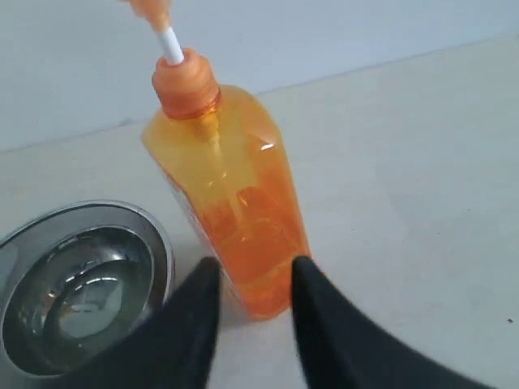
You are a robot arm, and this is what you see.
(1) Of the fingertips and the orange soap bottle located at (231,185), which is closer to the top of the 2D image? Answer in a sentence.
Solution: The orange soap bottle located at (231,185) is nearer the top of the 2D image than the fingertips.
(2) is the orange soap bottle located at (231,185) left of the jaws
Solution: Yes.
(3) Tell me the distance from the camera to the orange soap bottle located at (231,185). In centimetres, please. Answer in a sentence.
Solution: The orange soap bottle located at (231,185) sits about 24.1 cm away.
